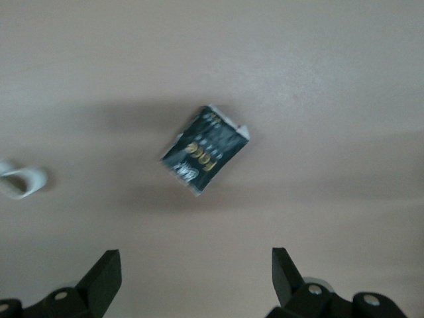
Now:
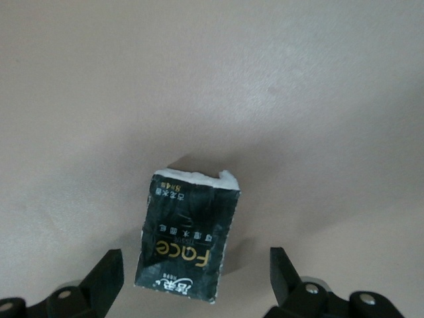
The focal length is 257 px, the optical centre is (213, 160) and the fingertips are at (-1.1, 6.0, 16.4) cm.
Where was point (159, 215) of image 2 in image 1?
[199, 129]
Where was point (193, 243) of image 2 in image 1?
[210, 154]
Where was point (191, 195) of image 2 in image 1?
[224, 128]
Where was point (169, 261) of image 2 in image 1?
[191, 157]
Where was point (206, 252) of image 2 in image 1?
[214, 163]
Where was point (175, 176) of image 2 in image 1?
[218, 113]
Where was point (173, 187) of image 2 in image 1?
[216, 118]
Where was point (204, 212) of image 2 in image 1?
[225, 142]
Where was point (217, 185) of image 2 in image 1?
[239, 131]
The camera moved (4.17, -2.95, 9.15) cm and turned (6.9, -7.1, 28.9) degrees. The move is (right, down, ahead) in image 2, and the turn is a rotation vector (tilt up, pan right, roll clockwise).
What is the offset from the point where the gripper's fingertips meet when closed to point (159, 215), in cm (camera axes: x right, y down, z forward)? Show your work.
Match in image 1: (199, 129)
Lens distortion: small
Corrected for the turn = (199, 129) rotated by (-6.9, 7.1, -28.9) degrees = (224, 162)
Shift in x = 224 - 159 = 65 px
Pixels from centre = 224 - 213 = 11 px
Depth = (focal length * move right - pixels from centre * move ahead) / shift = (257 * 4.17 - 11 * 9.15) / 65 = (1071.69 - 100.65) / 65 = 971.04 / 65 = 14.9 cm
Right of the camera = (x - centre x) * depth / focal length = (159 - 213) * 14.9 / 257 = -3.1 cm
Down from the camera = (y - centre y) * depth / focal length = (215 - 160) * 14.9 / 257 = 3.2 cm
From the fingertips = (right, down, depth) - fingertips = (-3.1, 3.2, 14.9) - (-1.1, 6.0, 16.4) = (-2.0, -2.8, -1.5) cm
Would closing now pinch that exact spot? no
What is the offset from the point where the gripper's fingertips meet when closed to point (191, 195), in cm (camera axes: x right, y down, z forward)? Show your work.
Match in image 1: (224, 128)
Lens distortion: small
Corrected for the turn = (224, 128) rotated by (-6.9, 7.1, -28.9) degrees = (245, 148)
Shift in x = 245 - 191 = 54 px
Pixels from centre = 245 - 213 = 32 px
Depth = (focal length * move right - pixels from centre * move ahead) / shift = (257 * 4.17 - 32 * 9.15) / 54 = (1071.69 - 292.8) / 54 = 778.89 / 54 = 14.4 cm
Right of the camera = (x - centre x) * depth / focal length = (191 - 213) * 14.4 / 257 = -1.2 cm
Down from the camera = (y - centre y) * depth / focal length = (195 - 160) * 14.4 / 257 = 2.0 cm
From the fingertips = (right, down, depth) - fingertips = (-1.2, 2.0, 14.4) - (-1.1, 6.0, 16.4) = (-0.1, -4.0, -2.0) cm
Would closing now pinch that exact spot? no
